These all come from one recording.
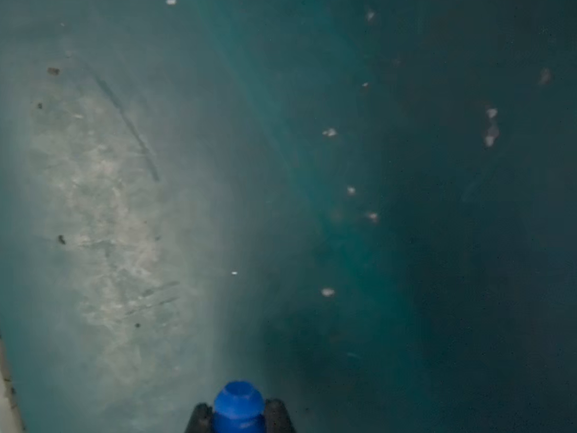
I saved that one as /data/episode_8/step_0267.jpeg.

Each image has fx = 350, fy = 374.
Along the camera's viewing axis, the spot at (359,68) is 13.5 cm out.
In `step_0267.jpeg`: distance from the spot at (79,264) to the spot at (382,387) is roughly 12.5 cm
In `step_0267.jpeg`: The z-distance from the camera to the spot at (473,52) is 14.0 cm.
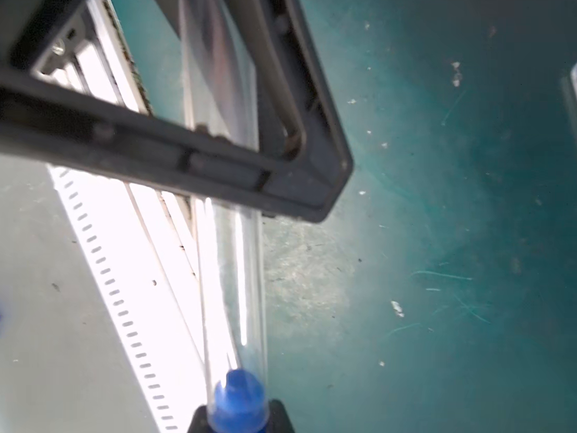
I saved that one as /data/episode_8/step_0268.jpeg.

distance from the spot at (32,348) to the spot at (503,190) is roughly 48.6 cm
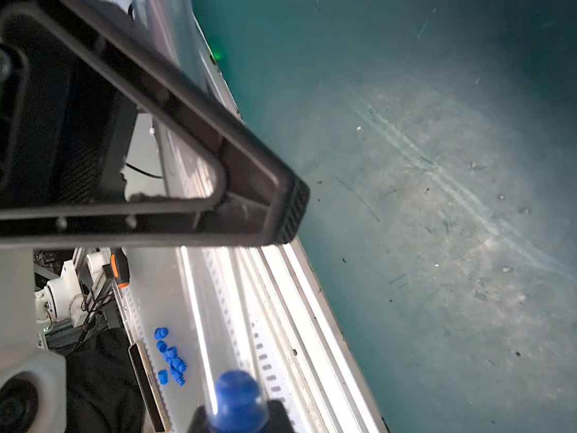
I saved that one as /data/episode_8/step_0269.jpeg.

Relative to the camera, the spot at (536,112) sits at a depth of 18.9 cm.
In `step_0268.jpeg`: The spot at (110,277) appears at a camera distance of 31.9 cm.
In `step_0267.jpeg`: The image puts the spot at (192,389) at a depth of 13.1 cm.
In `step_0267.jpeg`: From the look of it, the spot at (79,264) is 12.5 cm from the camera.
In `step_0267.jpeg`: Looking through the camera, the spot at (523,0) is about 14.2 cm away.
